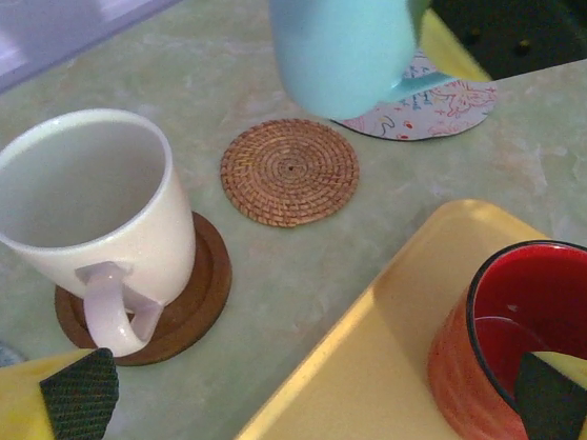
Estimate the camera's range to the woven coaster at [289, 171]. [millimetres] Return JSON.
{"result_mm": 320}
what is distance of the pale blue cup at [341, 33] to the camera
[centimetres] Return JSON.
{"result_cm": 16.6}
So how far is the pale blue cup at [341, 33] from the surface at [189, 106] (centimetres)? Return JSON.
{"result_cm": 23.3}
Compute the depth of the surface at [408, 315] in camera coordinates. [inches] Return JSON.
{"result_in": 10.1}
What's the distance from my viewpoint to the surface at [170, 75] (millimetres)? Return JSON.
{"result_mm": 394}
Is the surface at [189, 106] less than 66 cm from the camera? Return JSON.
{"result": true}
